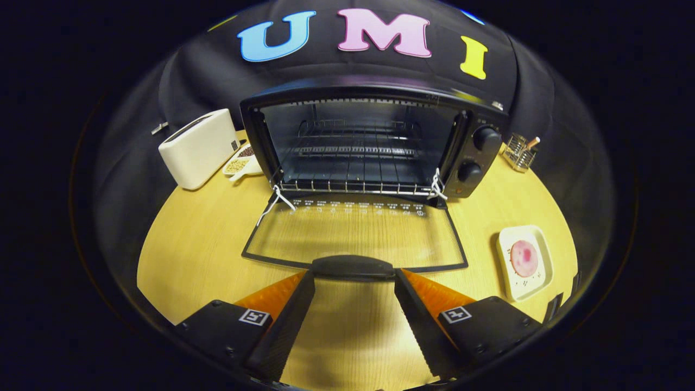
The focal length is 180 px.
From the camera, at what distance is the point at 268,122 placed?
0.197 metres

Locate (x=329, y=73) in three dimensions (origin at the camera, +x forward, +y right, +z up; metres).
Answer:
(0.499, -0.085, 0.563)

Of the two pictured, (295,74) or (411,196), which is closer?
(411,196)

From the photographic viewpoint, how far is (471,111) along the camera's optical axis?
14.5cm

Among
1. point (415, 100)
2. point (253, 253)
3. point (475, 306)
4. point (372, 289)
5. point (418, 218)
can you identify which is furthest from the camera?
point (418, 218)

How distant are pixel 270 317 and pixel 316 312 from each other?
131mm

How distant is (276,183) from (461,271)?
1.017 ft

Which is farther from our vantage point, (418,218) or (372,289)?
(418,218)

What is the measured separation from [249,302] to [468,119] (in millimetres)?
285

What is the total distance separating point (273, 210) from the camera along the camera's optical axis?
0.916ft

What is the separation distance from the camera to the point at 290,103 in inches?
6.39

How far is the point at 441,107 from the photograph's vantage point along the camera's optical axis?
0.152 metres

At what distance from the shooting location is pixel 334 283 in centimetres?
19.8

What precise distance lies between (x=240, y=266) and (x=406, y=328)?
0.243 metres

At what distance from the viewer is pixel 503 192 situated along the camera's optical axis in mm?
298

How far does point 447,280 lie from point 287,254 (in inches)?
8.73

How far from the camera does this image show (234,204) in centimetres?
29.2

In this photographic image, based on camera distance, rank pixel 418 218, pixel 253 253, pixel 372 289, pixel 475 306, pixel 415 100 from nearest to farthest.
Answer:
pixel 475 306, pixel 415 100, pixel 372 289, pixel 253 253, pixel 418 218

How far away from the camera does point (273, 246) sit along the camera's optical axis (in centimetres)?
23.5

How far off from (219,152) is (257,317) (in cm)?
46.5

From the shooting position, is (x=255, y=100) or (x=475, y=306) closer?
(x=475, y=306)

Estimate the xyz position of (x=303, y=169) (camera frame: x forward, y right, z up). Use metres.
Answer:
(0.320, -0.092, 0.072)

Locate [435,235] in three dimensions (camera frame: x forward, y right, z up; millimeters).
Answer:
(241, 124, -57)
